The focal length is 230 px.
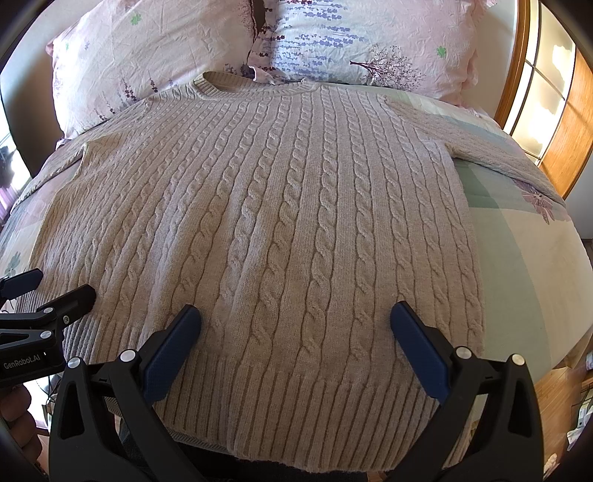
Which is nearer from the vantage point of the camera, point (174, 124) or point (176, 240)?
point (176, 240)

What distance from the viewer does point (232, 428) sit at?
0.08 metres

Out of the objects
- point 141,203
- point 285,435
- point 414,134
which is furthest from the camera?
point 414,134

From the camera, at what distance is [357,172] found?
0.532ft

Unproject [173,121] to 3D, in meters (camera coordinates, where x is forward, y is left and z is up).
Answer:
(0.217, 0.145, 0.149)

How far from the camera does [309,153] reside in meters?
0.17

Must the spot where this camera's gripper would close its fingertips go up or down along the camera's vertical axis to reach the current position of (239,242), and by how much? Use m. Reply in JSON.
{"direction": "up", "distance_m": 0.038}

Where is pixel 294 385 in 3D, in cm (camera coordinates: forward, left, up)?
(9.0, 0.0, -6.4)

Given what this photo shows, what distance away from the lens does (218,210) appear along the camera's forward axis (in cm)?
13.9

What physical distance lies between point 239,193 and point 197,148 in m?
0.08

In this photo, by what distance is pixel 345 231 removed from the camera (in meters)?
0.13

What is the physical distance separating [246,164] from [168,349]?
138mm

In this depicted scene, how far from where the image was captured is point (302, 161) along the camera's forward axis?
168 mm

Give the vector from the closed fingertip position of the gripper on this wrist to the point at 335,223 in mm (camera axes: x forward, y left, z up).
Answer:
(8, -24, 49)

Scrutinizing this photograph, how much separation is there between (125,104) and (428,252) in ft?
1.64

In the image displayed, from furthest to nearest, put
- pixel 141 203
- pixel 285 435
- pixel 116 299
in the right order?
1. pixel 141 203
2. pixel 116 299
3. pixel 285 435

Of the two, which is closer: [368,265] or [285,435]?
[285,435]

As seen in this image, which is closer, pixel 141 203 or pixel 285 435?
pixel 285 435

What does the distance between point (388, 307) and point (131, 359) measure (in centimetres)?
11.9

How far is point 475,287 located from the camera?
0.11 m

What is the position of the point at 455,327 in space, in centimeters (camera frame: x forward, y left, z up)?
(9.8, -9.1, -4.7)

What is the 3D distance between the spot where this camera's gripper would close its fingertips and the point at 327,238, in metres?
0.04

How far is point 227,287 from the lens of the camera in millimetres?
113

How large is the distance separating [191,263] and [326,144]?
145 mm

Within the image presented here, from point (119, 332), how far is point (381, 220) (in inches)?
6.85

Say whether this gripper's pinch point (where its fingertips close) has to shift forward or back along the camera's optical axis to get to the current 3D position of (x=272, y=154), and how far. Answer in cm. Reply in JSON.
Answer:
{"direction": "forward", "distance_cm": 4.3}

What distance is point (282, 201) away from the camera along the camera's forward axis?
145 millimetres
